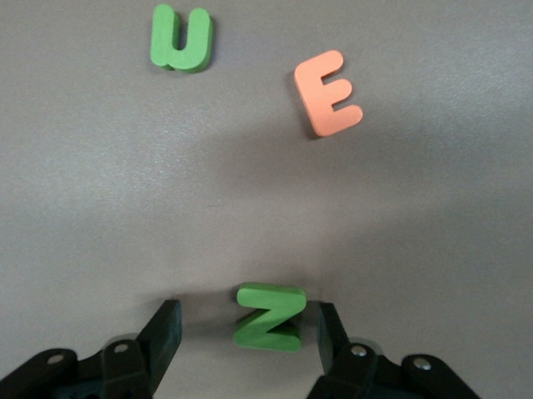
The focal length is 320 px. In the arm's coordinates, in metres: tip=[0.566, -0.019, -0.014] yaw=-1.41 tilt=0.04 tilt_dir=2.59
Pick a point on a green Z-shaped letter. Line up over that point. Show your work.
Green Z-shaped letter: at (260, 332)
Spot straight below the gripper: (248, 324)
Gap right in the picture ~ 0.007 m
Gap up in the picture ~ 0.003 m
Picture right, in the arm's axes = (cos(yaw), sin(yaw)) = (cos(-1.41), sin(-1.41)) = (0.160, -0.987)
Picture up, in the arm's axes = (-sin(yaw), cos(yaw)) = (0.987, 0.160)
Move = gap right * picture right + gap up * picture up = 0.007 * (0.160, -0.987) + 0.003 * (0.987, 0.160) = (0.004, -0.006) m
Target = tip + move = (0.566, -0.019) + (0.004, -0.006) = (0.570, -0.025) m
Length of the move = sqrt(0.004**2 + (-0.006)**2) = 0.007 m
Lined up before moving (within 0.02 m)? 0.007 < 0.02, so yes
